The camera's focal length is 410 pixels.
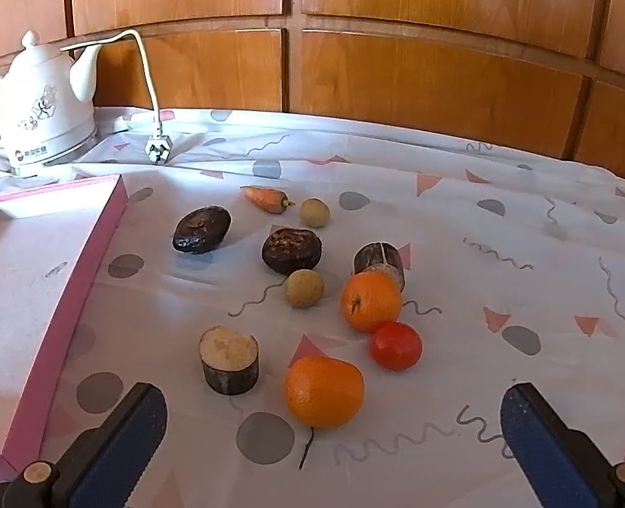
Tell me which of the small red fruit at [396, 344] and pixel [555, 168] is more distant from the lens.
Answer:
pixel [555, 168]
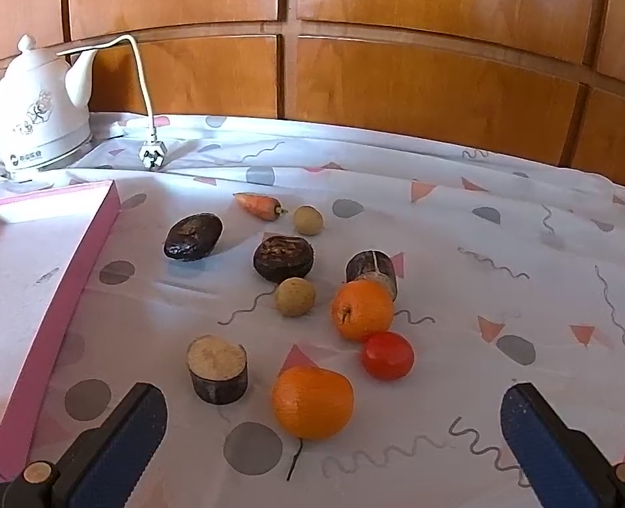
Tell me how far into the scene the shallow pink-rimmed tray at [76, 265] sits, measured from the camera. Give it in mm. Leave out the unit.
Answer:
269
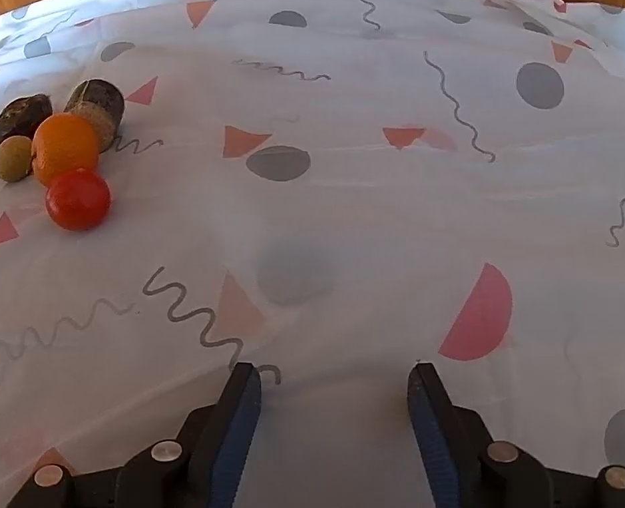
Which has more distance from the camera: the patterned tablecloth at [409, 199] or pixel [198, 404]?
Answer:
patterned tablecloth at [409, 199]
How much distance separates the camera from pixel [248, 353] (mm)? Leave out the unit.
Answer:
132
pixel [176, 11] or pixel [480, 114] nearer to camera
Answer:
pixel [480, 114]
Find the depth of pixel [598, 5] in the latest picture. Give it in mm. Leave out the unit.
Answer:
283
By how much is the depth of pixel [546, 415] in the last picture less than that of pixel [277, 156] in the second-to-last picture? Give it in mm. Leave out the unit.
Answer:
362
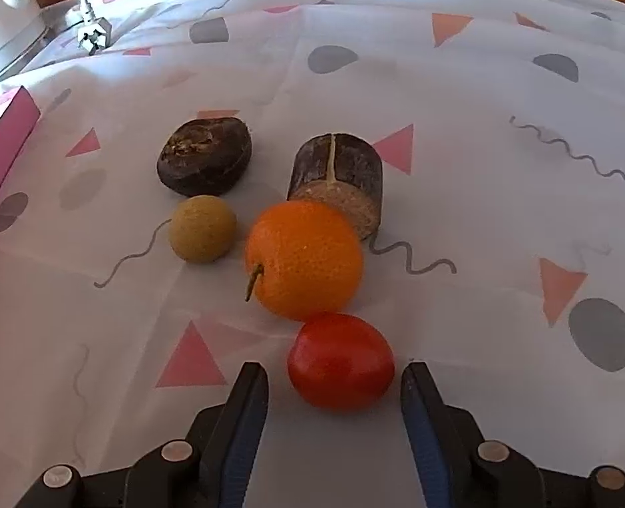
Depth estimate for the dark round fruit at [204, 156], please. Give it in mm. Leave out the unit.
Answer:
167
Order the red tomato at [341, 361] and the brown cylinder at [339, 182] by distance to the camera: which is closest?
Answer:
red tomato
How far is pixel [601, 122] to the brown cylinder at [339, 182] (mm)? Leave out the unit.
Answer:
163
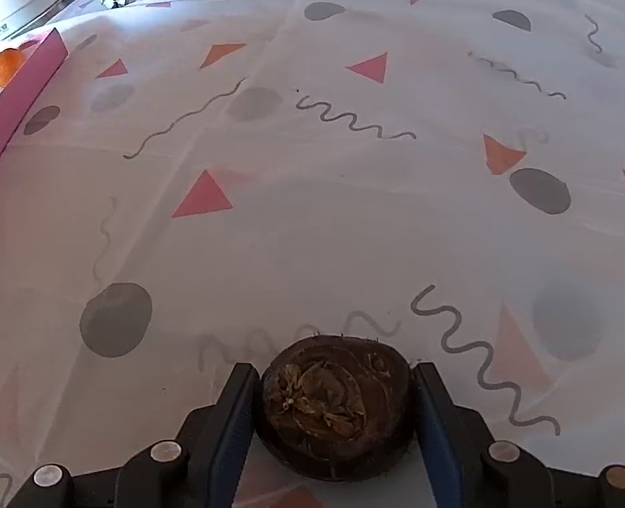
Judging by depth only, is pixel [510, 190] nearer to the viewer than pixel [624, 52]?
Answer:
Yes.
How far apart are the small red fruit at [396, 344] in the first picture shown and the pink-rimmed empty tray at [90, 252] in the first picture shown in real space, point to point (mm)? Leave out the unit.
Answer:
232
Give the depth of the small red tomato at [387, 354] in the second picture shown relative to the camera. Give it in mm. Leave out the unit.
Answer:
228
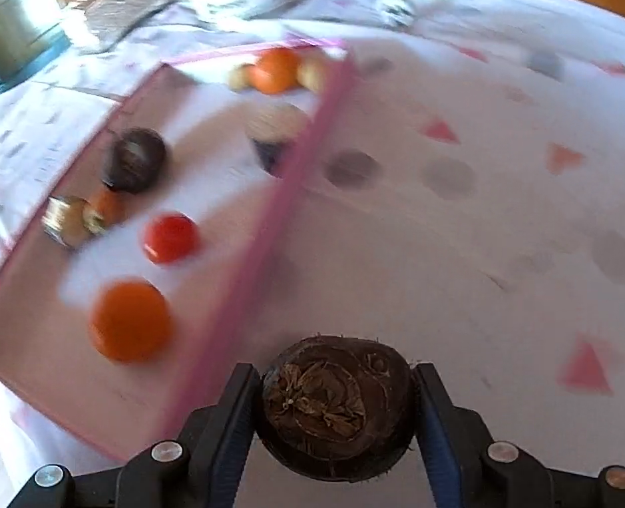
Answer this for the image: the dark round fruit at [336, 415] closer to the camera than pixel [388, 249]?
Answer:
Yes.
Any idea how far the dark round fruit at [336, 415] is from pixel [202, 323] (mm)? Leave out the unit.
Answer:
112
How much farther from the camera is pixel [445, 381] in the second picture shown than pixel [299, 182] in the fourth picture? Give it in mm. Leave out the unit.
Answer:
92
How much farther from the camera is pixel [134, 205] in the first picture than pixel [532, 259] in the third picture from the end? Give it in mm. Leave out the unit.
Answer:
239
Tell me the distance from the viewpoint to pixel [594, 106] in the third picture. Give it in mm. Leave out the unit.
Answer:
191
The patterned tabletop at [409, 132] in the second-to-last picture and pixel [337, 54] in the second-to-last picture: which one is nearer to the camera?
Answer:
patterned tabletop at [409, 132] in the second-to-last picture
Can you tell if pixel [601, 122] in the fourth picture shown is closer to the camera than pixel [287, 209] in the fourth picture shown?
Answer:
No.
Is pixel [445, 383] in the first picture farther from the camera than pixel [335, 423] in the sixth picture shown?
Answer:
Yes.
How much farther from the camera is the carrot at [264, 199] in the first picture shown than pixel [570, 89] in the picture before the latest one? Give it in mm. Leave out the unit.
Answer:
170
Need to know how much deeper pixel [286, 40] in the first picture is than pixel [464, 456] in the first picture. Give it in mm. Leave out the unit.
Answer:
293
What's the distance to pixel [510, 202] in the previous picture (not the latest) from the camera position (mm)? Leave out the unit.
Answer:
158
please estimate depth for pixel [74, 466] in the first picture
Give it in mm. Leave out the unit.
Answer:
67
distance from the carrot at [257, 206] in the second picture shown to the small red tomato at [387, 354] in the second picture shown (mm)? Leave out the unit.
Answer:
199
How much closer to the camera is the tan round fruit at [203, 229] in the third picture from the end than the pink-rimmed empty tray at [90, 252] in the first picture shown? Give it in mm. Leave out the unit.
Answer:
132
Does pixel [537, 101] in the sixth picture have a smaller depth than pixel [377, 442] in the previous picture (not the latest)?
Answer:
No.
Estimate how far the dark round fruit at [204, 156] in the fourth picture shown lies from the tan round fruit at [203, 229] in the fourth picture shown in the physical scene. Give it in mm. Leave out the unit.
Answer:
38
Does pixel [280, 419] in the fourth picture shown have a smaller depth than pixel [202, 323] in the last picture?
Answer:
Yes.
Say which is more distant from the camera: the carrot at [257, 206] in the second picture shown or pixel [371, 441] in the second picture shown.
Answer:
carrot at [257, 206] in the second picture shown
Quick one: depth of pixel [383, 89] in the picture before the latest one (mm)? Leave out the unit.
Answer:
208
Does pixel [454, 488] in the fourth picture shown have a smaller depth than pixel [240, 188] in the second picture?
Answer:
Yes.
